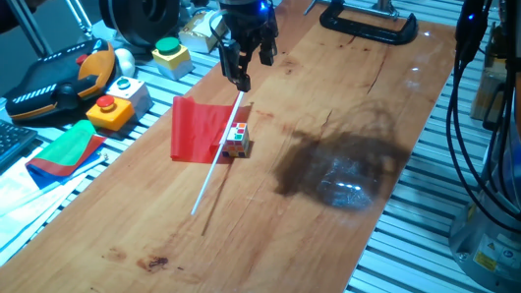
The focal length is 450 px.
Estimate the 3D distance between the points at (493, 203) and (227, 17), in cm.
50.7
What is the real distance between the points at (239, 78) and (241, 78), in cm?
0.6
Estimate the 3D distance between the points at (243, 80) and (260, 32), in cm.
8.5
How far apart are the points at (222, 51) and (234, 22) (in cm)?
5.0
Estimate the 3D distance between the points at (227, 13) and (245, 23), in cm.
3.1
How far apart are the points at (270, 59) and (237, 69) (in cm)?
11.7
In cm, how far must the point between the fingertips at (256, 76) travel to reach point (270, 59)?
4.5
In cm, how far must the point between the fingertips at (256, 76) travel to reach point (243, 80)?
5.6
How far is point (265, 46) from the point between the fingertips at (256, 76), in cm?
5.7
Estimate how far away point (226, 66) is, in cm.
75.9
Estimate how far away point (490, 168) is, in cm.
71.5
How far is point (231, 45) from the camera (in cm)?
73.3
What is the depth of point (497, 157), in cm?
70.7
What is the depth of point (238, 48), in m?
0.77
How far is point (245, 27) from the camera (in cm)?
72.4
